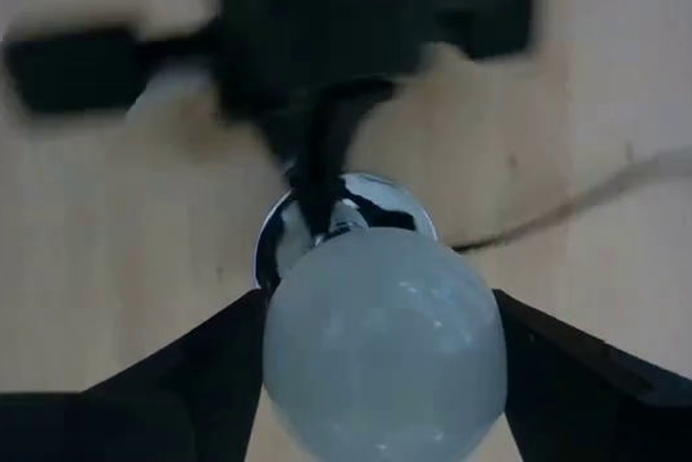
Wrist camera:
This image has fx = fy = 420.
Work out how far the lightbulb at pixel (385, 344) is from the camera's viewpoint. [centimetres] 8.4cm
